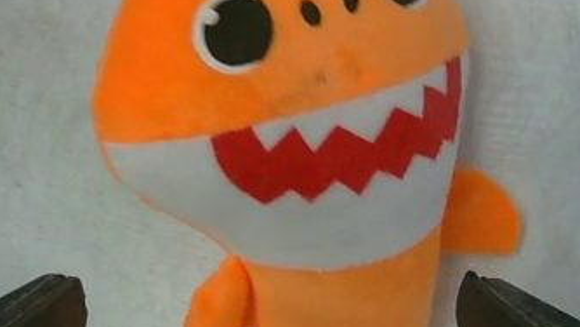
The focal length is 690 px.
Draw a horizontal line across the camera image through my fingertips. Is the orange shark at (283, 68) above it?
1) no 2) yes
2
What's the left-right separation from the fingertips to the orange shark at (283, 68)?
Right 0.3 in
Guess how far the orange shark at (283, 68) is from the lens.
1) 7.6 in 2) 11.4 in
1
